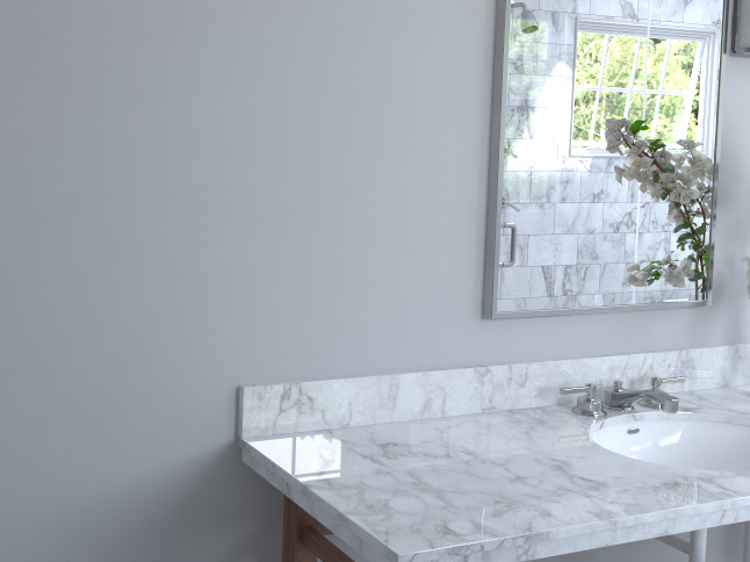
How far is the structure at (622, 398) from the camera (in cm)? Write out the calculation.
Edges: (565, 387), (673, 382)
Physical size ≈ 26.0 cm
Size in pixels = √((673 - 565)² + (387 - 382)²) = 108 px
Focal length ≈ 1030 px
Distance from the camera = focal length × physical size / size in pixels = 1030 × 26.0 / 108 = 248.0 cm
